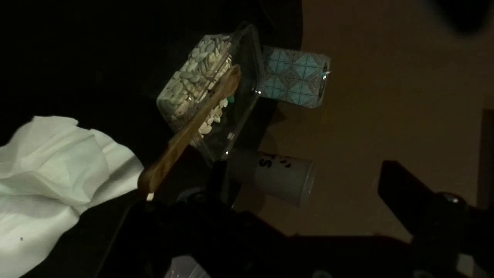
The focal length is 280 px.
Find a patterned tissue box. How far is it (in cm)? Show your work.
Pixel: (297, 68)
Opposite edges: (289, 102), (297, 51)
Size in pixels = sqrt((297 - 289)^2 + (102 - 51)^2) = 52 px
Real size ≈ 10.1 cm
Depth = focal length * real size / size in pixels = 280 * 10.1 / 52 = 54.4 cm
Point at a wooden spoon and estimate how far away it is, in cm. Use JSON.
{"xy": [151, 177], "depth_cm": 19.7}
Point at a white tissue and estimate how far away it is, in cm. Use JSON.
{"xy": [67, 169], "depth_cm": 22.7}
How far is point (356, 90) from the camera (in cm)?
71.8
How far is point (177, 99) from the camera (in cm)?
33.6
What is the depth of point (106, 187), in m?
0.266
